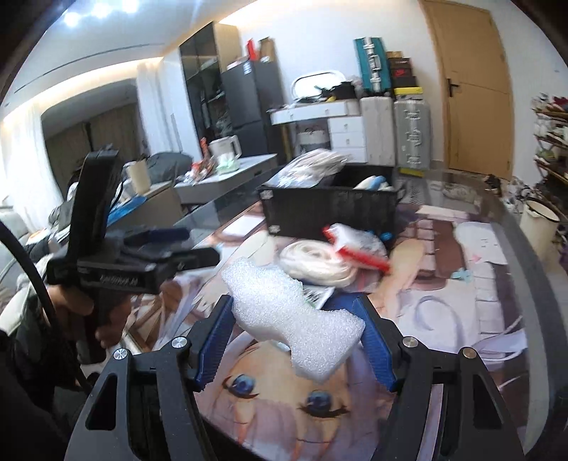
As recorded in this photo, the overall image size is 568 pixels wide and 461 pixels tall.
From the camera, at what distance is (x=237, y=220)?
1.265ft

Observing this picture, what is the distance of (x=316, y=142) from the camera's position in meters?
2.131

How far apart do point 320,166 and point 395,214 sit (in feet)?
0.396

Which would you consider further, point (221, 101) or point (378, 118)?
point (221, 101)

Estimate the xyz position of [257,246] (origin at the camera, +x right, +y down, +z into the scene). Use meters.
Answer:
(-0.052, 0.002, 0.298)

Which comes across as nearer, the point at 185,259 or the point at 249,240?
the point at 185,259

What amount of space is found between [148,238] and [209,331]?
0.207 m

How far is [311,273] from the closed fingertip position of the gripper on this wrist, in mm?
77

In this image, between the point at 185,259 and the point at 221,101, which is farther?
the point at 221,101

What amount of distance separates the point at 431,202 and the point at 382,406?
362 mm

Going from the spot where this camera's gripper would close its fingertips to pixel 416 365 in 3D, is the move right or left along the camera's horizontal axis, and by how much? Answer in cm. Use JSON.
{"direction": "right", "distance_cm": 4.0}

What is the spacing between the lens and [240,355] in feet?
0.522

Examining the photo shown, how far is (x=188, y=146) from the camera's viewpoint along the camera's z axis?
9.491ft

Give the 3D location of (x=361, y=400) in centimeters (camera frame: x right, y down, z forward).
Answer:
(4.5, 10.4, 11.4)

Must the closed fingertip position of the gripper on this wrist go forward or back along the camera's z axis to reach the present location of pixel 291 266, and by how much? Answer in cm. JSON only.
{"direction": "forward", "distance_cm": 8.7}

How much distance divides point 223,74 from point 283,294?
9.639 ft

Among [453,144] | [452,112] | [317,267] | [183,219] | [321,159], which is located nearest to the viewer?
[317,267]

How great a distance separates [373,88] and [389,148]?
24.03 inches

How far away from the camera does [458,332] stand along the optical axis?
5.31 inches

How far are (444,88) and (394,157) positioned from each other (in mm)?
1111

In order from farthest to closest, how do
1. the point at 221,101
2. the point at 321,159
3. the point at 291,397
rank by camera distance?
the point at 221,101, the point at 321,159, the point at 291,397

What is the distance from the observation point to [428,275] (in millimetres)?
199

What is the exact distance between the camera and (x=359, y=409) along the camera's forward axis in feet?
0.356

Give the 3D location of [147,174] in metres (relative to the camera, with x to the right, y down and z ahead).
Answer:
(-0.603, -0.293, 0.709)

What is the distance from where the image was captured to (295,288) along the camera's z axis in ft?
0.393

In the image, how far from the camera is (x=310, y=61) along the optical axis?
1874mm

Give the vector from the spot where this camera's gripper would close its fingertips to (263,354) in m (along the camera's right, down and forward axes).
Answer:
(-0.026, 0.051, 0.029)
